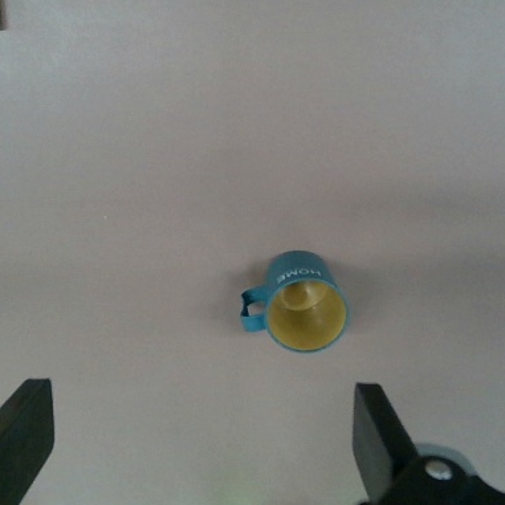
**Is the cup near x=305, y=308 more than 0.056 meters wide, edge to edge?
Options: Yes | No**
Yes

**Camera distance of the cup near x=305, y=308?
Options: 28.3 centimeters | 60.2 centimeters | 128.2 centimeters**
60.2 centimeters

